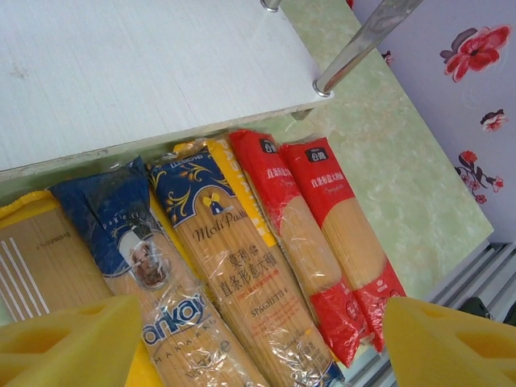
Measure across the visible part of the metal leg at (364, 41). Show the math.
Physical span: about 2.9 cm
Endpoints: (355, 33), (372, 49)
Span in pixels = sqrt((372 - 355)^2 + (49 - 33)^2) = 23 px
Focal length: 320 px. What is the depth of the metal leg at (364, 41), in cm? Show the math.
Depth = focal length * physical span / span in pixels = 320 * 2.9 / 23 = 40.3 cm
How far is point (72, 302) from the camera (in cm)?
26.0
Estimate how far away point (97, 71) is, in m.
0.31
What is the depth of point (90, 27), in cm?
32.7
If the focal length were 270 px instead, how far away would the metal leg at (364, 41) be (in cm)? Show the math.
Depth = focal length * physical span / span in pixels = 270 * 2.9 / 23 = 34.0 cm
